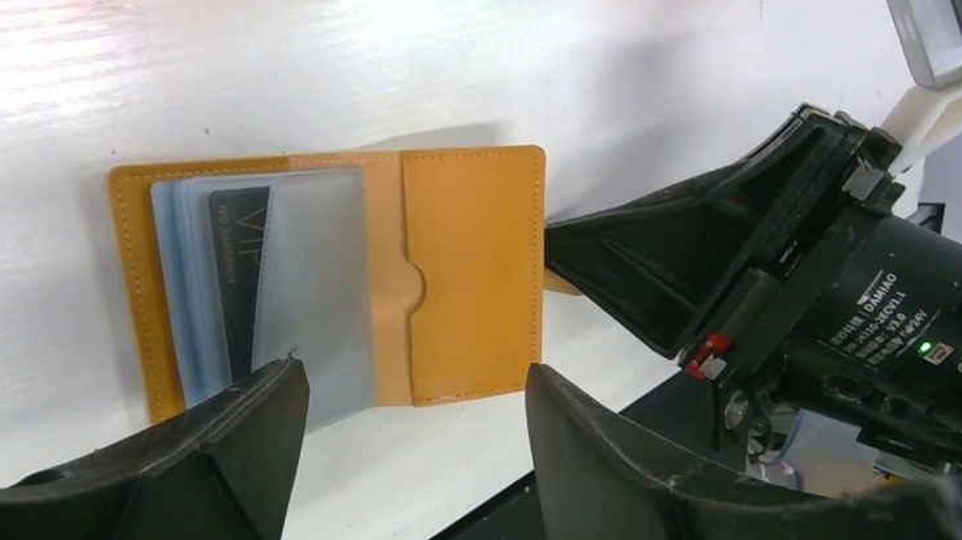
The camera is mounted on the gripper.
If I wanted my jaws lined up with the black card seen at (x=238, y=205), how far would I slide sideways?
Left: 5.6 cm.
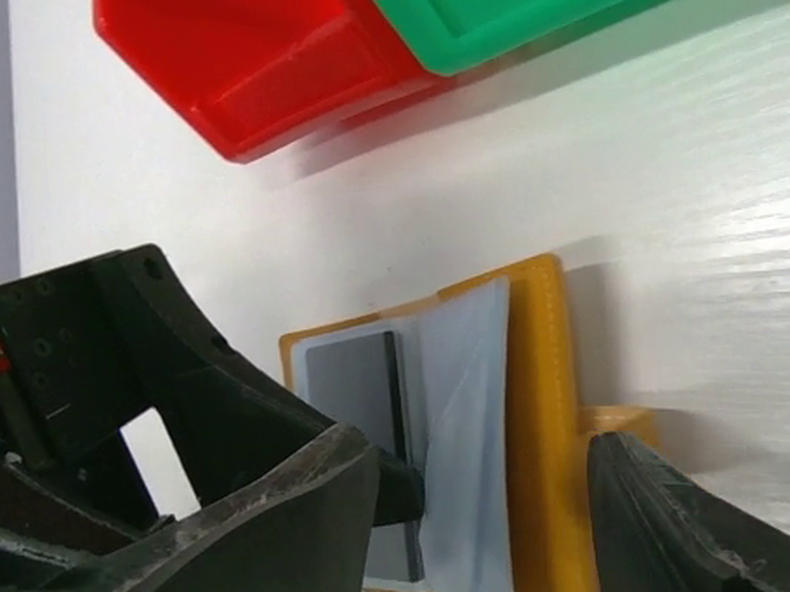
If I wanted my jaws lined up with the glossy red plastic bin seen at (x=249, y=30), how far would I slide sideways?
Left: 9.4 cm.
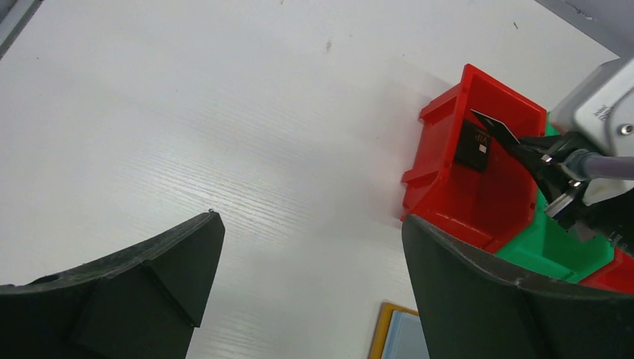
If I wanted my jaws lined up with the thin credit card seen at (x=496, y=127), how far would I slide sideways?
Right: 17.3 cm.
